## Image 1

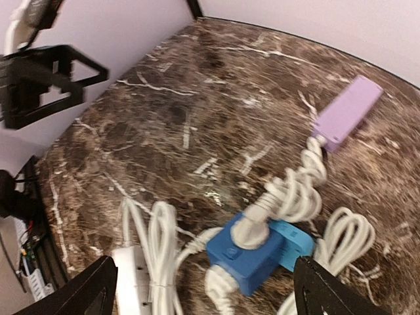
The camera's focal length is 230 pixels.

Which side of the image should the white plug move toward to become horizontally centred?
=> right
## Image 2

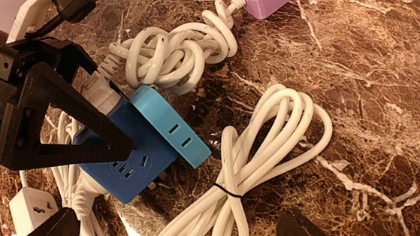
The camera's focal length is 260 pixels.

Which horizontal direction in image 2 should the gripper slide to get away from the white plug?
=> right
